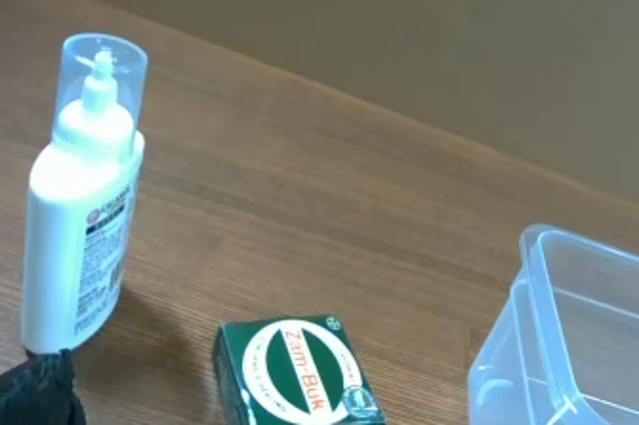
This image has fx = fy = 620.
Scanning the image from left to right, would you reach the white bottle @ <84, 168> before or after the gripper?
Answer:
Before
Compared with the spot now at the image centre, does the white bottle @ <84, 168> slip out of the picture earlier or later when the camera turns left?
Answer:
Later
